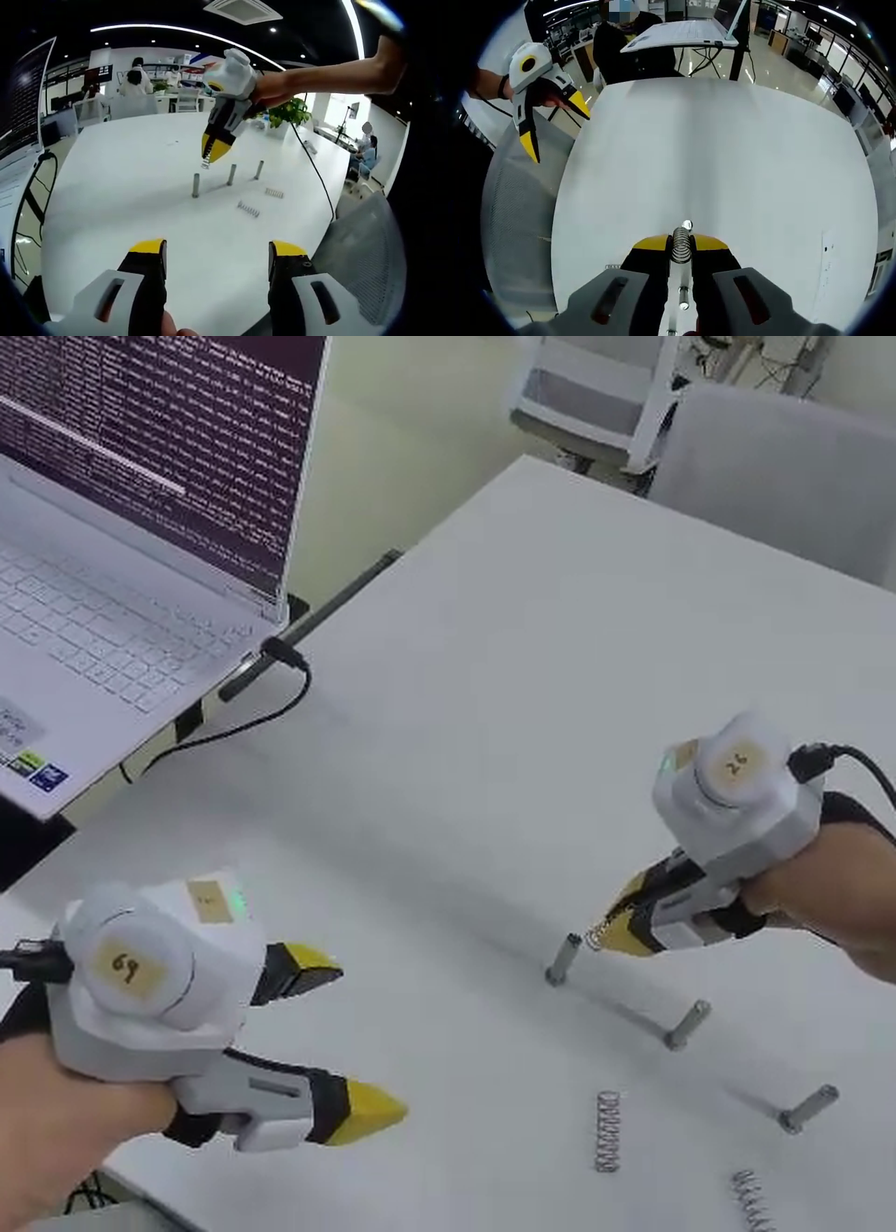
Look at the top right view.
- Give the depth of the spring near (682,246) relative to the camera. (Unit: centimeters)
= 10.5
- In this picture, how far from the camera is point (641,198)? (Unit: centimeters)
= 23.4
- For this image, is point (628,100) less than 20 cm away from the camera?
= no
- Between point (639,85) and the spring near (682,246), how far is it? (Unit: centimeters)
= 42.5
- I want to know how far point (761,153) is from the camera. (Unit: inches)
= 10.4
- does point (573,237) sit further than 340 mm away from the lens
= no
